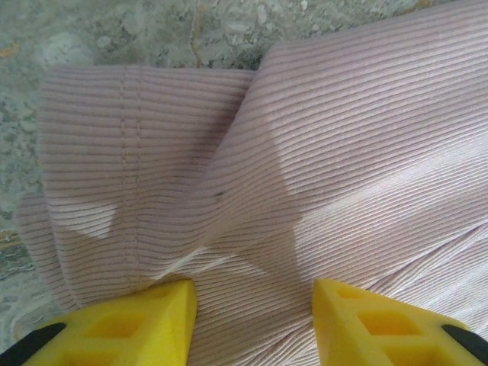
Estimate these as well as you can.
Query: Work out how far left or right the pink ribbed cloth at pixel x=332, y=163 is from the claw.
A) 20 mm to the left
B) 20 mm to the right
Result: B
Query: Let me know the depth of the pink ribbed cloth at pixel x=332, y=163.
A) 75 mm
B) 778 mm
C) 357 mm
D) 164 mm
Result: A
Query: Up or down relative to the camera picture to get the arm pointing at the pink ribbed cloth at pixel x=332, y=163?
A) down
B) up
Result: B
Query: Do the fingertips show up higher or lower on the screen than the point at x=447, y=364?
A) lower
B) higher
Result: B
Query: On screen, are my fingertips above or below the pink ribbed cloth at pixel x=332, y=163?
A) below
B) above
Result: A
